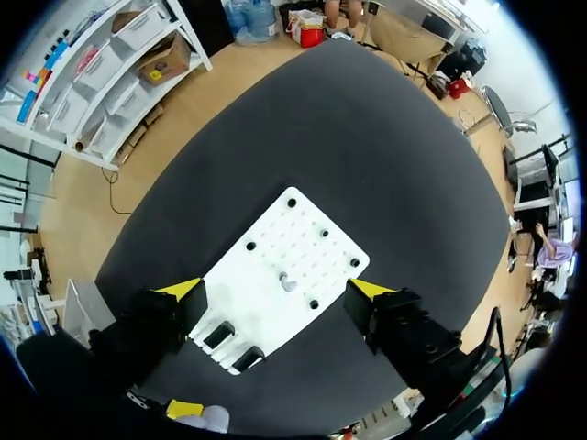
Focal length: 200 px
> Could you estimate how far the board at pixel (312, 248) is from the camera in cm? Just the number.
25.8
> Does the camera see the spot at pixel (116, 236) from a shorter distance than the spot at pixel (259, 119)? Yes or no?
no
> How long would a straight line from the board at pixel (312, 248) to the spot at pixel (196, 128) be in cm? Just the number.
121.8
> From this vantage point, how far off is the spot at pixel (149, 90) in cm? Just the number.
99.1
